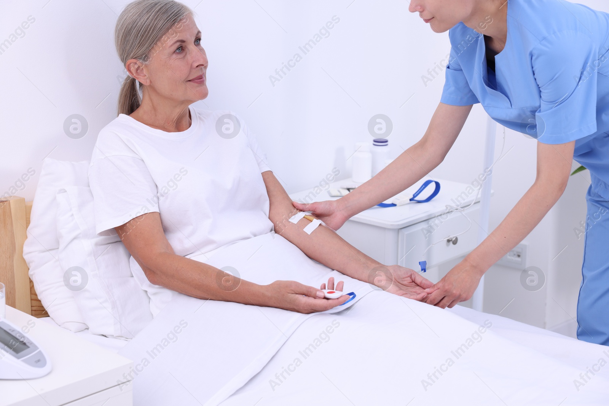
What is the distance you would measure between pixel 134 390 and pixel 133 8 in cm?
92

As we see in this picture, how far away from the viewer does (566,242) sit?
7.57ft

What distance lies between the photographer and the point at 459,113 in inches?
57.1

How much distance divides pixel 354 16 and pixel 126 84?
1095 mm

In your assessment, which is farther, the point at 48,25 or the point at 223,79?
the point at 223,79

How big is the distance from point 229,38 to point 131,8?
486mm

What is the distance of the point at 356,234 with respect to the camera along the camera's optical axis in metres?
1.85

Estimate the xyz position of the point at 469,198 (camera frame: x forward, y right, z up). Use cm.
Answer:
(197, 60, 2)

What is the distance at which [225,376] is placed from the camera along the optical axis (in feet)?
3.42

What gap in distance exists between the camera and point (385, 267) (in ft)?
4.82

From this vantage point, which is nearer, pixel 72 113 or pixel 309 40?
pixel 72 113

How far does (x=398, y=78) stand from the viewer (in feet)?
8.03

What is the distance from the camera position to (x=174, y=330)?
120 cm

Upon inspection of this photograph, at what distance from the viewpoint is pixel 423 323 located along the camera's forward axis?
1102mm

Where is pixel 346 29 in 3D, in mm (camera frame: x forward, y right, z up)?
(2186, 171, 700)

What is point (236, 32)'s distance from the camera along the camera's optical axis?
1.83 meters

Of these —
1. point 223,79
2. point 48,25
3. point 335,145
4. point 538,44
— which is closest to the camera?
point 538,44

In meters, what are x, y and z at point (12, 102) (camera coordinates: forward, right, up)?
(1.35, -0.73, 0.25)

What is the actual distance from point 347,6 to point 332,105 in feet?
1.30

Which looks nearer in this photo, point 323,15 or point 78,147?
point 78,147

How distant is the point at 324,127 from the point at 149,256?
112 cm

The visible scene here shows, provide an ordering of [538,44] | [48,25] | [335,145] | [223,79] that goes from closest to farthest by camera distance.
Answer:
[538,44] < [48,25] < [223,79] < [335,145]

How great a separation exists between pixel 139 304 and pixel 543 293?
1748mm
